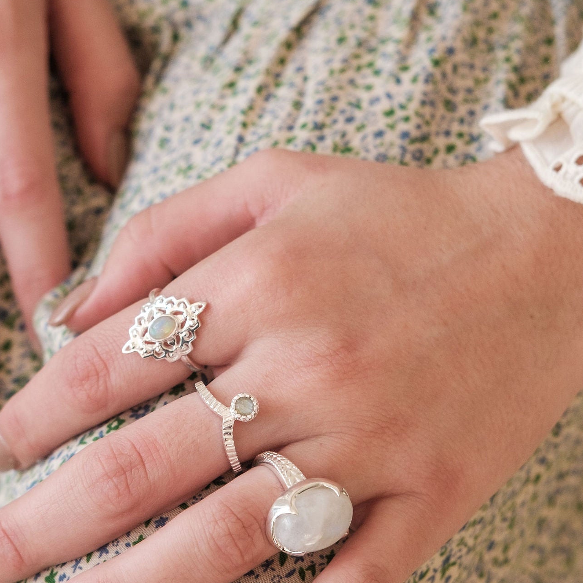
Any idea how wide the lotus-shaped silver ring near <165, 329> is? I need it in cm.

Close to 1.9 centimetres.

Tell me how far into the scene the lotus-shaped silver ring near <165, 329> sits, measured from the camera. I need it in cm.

The camera is 24.3 centimetres from the lotus-shaped silver ring near <165, 329>.

